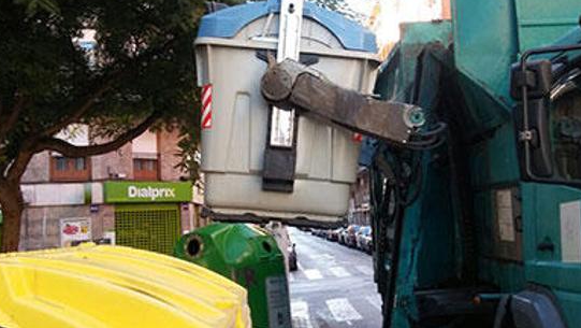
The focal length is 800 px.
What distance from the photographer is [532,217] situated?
4440mm

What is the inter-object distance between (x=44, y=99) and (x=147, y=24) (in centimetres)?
191

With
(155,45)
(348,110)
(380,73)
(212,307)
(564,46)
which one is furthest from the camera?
(155,45)

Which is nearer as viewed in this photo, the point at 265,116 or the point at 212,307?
the point at 212,307

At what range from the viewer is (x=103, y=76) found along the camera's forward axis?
10772 mm

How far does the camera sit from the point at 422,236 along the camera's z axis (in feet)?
20.0

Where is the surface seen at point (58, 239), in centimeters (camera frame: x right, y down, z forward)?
(-754, 244, 2652)

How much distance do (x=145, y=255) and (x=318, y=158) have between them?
5.51 ft

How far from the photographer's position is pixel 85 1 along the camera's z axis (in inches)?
351

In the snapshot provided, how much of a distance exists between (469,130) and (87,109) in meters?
6.98

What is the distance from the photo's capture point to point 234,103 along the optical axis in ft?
16.7

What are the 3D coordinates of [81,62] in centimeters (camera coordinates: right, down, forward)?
(-275, -133, 1062)

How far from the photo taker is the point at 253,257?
29.7 feet

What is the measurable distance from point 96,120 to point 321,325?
196 inches

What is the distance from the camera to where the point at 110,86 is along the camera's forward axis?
10.7 metres

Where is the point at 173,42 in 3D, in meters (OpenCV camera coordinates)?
(-1.43, -1.49, 9.84)

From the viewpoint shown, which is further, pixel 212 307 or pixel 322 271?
pixel 322 271

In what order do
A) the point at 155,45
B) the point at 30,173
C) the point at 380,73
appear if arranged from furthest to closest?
the point at 30,173 > the point at 155,45 > the point at 380,73

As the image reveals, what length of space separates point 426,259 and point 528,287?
1672mm

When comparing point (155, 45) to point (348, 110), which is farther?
point (155, 45)

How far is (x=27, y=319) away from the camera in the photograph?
2.29 meters

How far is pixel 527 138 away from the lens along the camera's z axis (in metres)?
3.87

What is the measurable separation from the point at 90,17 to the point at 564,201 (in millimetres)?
6845
